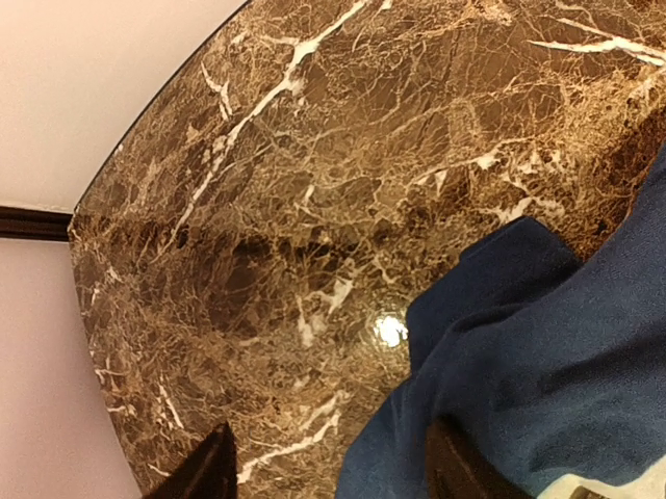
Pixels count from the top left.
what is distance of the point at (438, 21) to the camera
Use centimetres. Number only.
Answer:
15.6
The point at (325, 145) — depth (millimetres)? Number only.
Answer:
187
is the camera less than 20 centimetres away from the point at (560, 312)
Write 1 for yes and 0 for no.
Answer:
1
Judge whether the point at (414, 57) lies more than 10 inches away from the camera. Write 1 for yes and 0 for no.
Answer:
0
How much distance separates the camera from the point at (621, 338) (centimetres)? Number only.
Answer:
7.7
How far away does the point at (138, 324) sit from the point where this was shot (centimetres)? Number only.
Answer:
26.9
